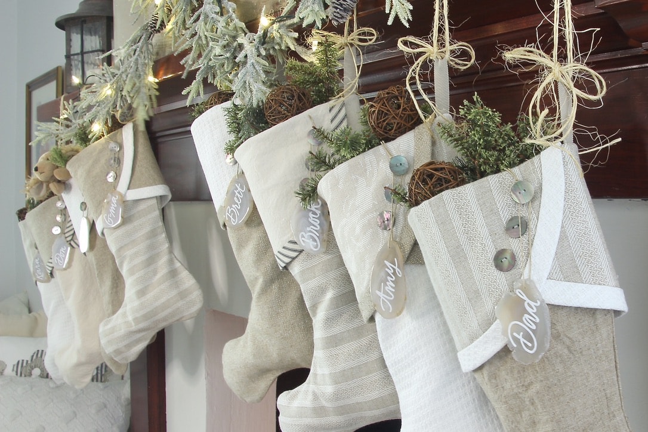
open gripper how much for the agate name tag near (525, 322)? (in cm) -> 5.2 centimeters
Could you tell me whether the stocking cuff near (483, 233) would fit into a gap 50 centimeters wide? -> yes
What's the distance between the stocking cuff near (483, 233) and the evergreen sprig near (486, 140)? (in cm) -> 10.8 centimeters
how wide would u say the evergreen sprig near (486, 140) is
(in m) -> 0.110 meters
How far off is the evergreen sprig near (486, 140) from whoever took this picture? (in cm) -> 101.4 centimeters
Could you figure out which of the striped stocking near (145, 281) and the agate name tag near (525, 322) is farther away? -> the striped stocking
